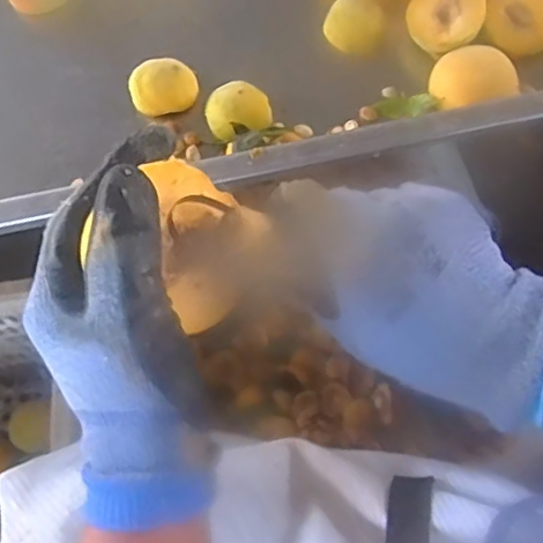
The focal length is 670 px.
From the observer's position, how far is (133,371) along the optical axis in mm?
249

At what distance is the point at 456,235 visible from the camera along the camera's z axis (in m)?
0.279

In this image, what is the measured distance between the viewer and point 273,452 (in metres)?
0.532

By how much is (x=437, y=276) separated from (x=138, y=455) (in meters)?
0.132

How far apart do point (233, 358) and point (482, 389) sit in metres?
0.449

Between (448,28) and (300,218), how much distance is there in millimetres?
367

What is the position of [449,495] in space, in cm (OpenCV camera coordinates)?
(12.8, 15.7, 49.9)

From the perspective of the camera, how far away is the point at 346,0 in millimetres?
570

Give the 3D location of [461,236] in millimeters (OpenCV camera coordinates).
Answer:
(80, -15, 280)

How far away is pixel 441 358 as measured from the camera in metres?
0.272

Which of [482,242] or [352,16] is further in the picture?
[352,16]

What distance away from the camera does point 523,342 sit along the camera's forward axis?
26.5 centimetres

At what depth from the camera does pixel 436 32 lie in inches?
22.14

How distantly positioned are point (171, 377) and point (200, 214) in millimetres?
69

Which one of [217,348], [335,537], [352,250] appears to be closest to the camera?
[352,250]

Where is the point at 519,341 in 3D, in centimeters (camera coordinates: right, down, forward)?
(9.7, 2.7, 26.5)

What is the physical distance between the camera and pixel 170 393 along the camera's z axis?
257mm

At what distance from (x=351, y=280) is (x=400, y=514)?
28.1cm

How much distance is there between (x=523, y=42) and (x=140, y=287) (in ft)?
1.488

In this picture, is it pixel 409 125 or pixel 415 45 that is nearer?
pixel 409 125

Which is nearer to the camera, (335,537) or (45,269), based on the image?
(45,269)

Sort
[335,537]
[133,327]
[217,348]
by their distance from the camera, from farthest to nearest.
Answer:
[217,348], [335,537], [133,327]

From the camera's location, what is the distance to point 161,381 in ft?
0.835
